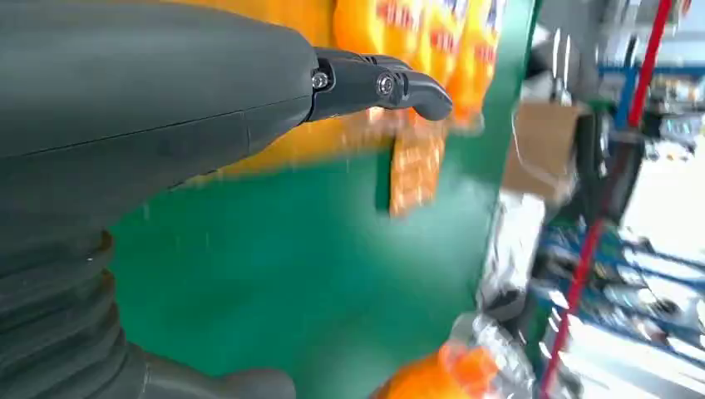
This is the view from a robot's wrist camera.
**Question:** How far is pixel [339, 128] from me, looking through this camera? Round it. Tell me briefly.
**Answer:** 37 cm from the camera.

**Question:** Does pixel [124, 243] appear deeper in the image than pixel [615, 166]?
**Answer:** no

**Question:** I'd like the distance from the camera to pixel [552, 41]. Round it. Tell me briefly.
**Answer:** 79 cm, roughly.

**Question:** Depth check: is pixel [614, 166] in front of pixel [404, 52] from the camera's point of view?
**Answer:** no

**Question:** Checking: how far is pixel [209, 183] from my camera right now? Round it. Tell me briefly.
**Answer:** Maybe 29 cm.

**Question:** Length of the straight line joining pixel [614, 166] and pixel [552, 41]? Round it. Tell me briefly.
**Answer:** They're about 108 cm apart.

